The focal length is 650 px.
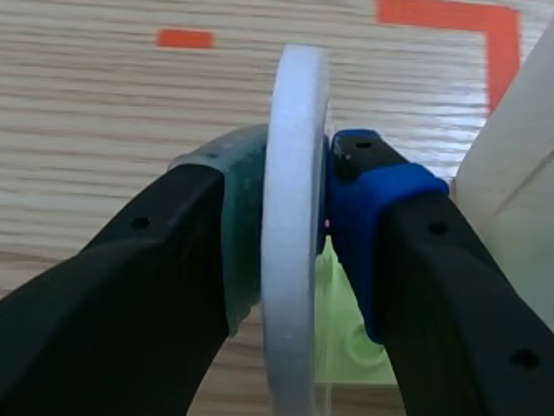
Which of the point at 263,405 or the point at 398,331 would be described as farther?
the point at 263,405

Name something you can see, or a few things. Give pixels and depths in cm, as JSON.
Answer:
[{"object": "thin white disc", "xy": [295, 237], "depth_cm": 9.1}]

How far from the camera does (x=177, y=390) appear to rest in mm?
99

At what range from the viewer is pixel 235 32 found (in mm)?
188

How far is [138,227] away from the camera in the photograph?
9.3 cm

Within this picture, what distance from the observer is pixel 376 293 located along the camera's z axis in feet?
0.345

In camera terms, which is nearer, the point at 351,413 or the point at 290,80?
the point at 290,80

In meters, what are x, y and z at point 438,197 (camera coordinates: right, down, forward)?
(0.024, -0.002, 0.096)

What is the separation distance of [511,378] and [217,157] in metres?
0.062

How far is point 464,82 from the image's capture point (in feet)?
0.595

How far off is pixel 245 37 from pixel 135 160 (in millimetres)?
47

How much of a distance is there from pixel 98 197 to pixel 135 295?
0.098m

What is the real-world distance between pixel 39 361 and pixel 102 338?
0.011 meters

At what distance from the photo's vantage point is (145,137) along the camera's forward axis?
18.0 cm

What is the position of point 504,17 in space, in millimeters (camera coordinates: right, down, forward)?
(69, -58, 187)

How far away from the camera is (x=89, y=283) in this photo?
77mm

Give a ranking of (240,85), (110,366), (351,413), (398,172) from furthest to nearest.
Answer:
(240,85) > (351,413) > (398,172) > (110,366)

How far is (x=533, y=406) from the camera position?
58 millimetres
